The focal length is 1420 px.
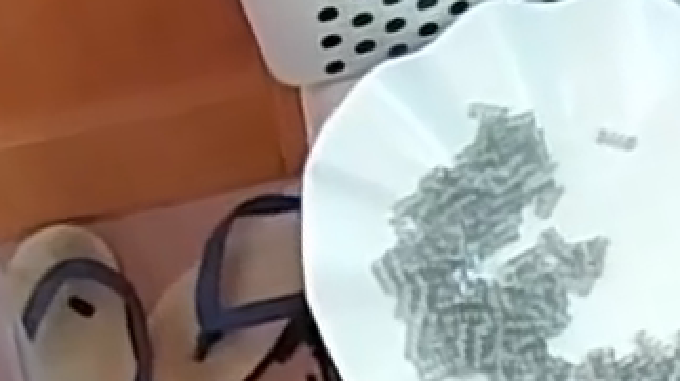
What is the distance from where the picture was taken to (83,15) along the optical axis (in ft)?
2.859

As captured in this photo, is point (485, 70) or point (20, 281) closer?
point (485, 70)

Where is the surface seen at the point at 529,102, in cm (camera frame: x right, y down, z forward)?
(6.4, -3.0, 47.5)

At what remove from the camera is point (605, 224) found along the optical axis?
0.453m

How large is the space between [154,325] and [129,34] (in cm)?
21.5

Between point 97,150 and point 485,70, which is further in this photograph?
point 97,150

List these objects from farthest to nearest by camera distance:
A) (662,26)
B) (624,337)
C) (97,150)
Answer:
(97,150) > (662,26) > (624,337)

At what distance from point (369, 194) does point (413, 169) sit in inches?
0.74

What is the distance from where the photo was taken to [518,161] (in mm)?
465

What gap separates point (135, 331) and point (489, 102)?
1.838 feet

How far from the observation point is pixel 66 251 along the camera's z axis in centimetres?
103.8

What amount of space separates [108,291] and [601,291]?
630mm

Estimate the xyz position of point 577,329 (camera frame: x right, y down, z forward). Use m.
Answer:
(0.072, 0.042, 0.429)

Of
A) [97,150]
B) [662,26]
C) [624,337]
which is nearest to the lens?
[624,337]

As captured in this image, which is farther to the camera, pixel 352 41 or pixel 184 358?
pixel 184 358

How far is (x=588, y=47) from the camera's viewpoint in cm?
48.2

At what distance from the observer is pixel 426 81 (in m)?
0.476

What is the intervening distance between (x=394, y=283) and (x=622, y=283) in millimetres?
72

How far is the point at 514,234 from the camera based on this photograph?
45.1 centimetres

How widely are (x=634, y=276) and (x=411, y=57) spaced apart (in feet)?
0.344

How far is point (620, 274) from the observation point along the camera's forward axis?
0.442 m

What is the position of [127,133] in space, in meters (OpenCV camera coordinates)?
(-0.141, -0.038, 0.951)

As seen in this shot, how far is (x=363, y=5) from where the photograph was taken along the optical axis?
1.524 feet
